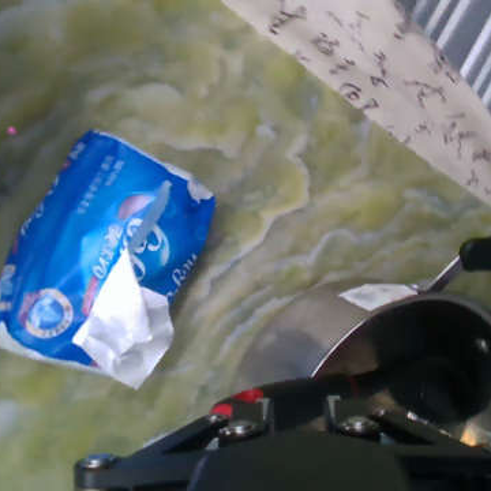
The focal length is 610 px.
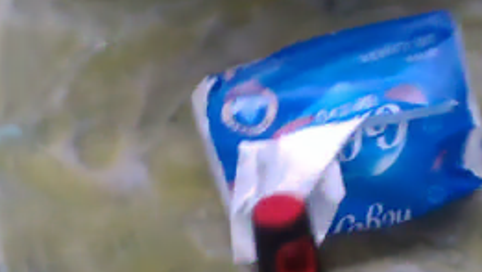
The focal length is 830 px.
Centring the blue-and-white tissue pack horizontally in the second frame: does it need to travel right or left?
Left
